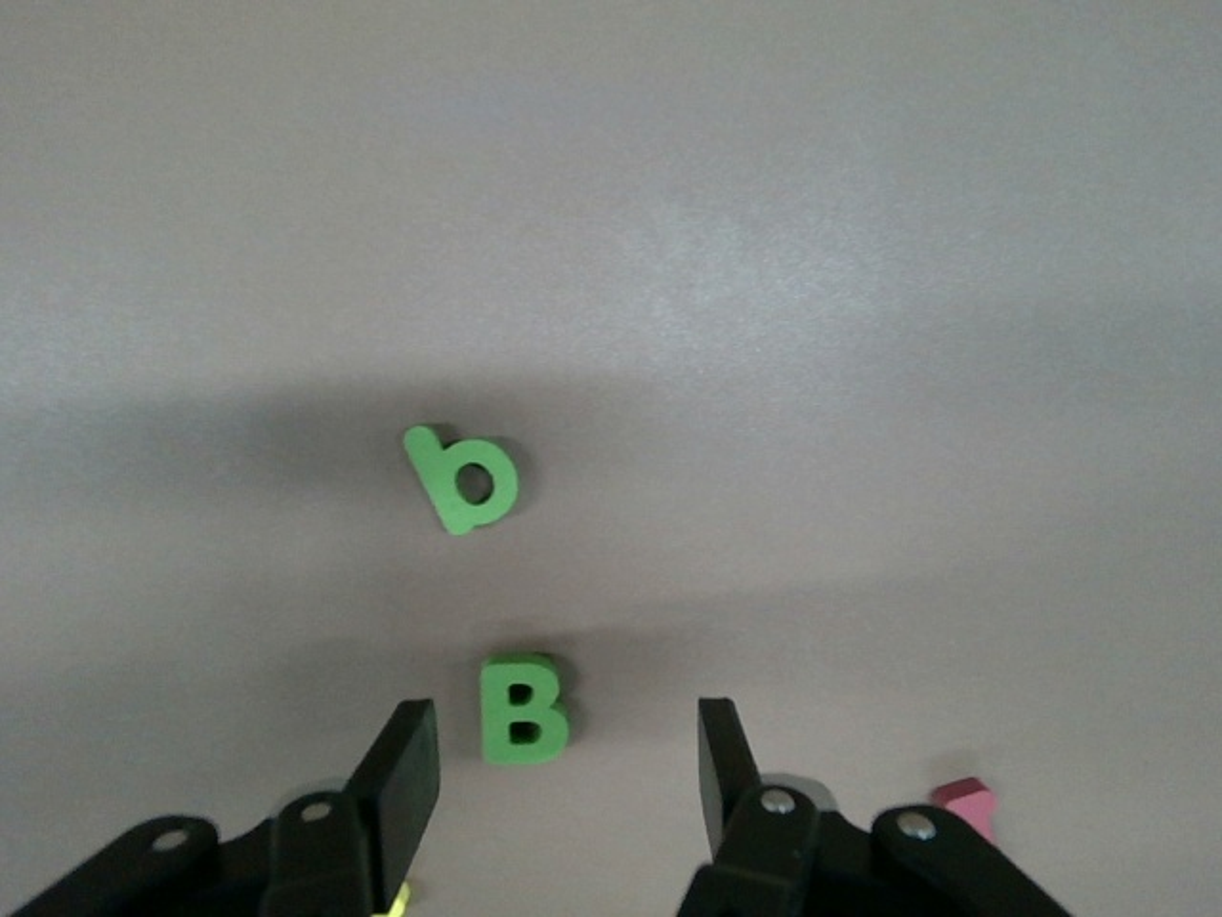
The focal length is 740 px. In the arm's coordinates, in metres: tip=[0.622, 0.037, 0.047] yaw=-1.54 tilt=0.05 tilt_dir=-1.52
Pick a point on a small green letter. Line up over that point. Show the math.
Small green letter: at (520, 682)
Going straight down, the gripper lands at: (567, 644)
Error right in the image ≈ -0.013 m
Error up in the image ≈ -0.009 m
Image right, in the arm's axes = (cos(yaw), sin(yaw)) = (cos(-1.54), sin(-1.54)) = (0.031, -1.000)
Image up, in the arm's axes = (-sin(yaw), cos(yaw)) = (1.000, 0.031)
Move = error right × image right + error up × image up = -0.013 × (0.031, -1.000) + (-0.009) × (1.000, 0.031) = (-0.009, 0.013) m
Target = tip + move = (0.622, 0.037) + (-0.009, 0.013) = (0.613, 0.050) m
Length of the move = √((-0.009)² + 0.013²) = 0.016 m
Already lined up (within 0.02 m)? 0.016 < 0.02, so yes
